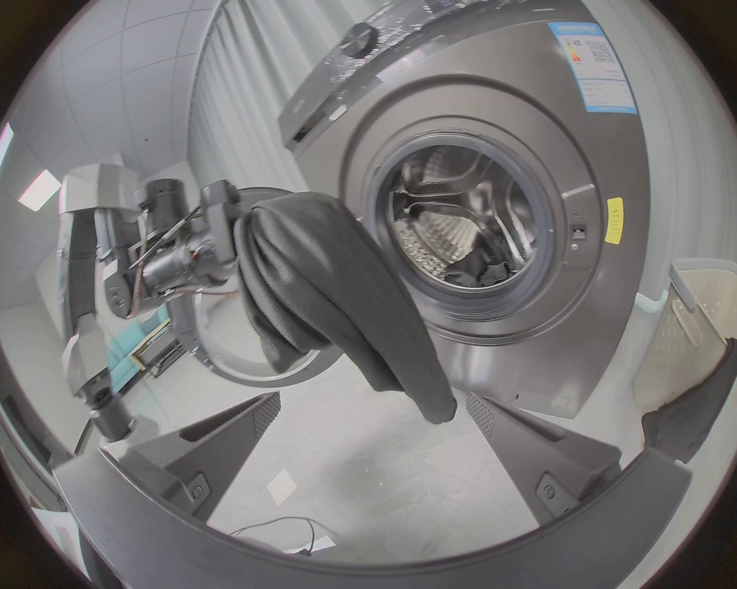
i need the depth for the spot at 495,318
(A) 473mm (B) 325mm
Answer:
(B) 325mm
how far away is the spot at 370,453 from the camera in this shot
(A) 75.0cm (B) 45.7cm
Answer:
(B) 45.7cm
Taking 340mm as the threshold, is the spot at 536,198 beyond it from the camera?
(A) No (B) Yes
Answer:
(A) No
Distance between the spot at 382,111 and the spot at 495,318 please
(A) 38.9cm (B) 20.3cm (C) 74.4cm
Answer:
(A) 38.9cm
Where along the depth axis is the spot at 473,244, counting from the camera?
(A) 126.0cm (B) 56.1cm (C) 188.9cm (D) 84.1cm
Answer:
(B) 56.1cm
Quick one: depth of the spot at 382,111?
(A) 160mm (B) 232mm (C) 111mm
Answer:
(B) 232mm
